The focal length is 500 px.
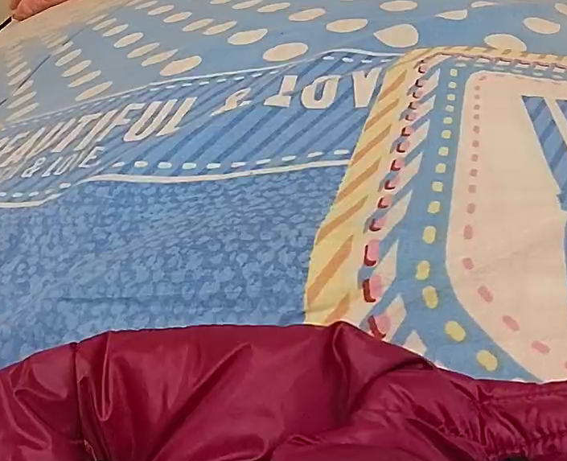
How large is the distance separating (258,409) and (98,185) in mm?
167

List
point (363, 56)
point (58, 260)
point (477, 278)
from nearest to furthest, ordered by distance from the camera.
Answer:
point (477, 278)
point (58, 260)
point (363, 56)

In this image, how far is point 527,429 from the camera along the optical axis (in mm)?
91

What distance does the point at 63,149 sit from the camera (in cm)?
27.3

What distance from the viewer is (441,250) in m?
0.153

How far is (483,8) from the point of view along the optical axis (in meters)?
0.357

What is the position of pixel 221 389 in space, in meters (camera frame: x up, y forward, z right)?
(-0.033, 0.100, -0.013)

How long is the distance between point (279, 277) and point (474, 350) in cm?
6.4

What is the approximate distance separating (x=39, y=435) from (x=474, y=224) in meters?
0.146

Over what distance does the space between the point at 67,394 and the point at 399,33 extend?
1.007 ft

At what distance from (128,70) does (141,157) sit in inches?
6.54

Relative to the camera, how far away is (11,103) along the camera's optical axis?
0.402 meters

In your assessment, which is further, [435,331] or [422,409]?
[435,331]

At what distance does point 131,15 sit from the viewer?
55.0cm

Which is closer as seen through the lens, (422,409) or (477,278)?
(422,409)

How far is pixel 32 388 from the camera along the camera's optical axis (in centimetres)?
10.4

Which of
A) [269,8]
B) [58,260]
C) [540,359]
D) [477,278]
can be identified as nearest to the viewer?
[540,359]

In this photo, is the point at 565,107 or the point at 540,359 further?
the point at 565,107

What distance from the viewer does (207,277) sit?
163 millimetres

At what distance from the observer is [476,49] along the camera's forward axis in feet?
0.936

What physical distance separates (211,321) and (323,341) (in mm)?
53

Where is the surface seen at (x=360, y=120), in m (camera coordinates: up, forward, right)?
(0.053, 0.227, 0.035)

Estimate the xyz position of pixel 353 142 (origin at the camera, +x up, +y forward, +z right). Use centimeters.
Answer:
(3.9, 21.2, 3.0)
